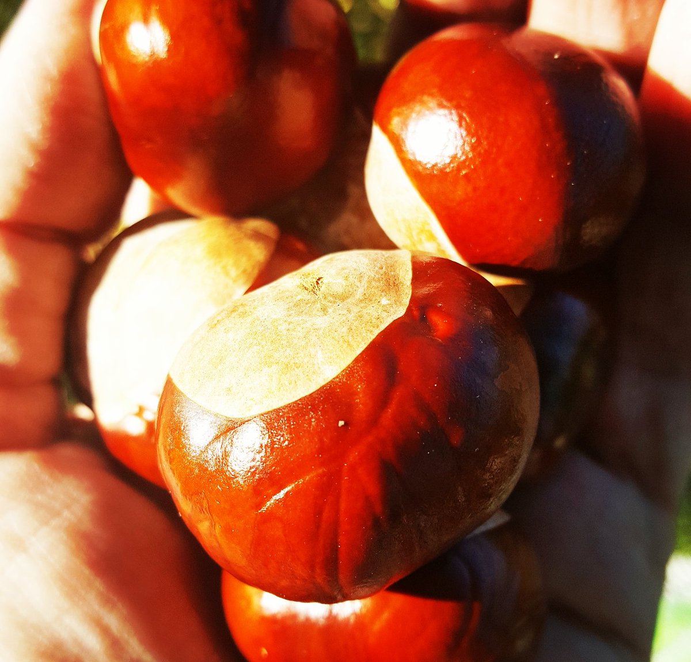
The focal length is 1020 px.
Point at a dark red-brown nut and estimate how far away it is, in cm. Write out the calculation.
Location: (348, 421)
Opposite edges: (182, 516), (519, 324)
Span in the image = √((519 − 182)² + (516 − 324)²) = 388 px
Physical span ≈ 3.3 cm
Depth = focal length × physical span / span in the image = 1020 × 3.3 / 388 = 8.7 cm
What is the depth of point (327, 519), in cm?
8.4
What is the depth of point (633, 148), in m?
0.104
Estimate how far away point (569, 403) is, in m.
0.115
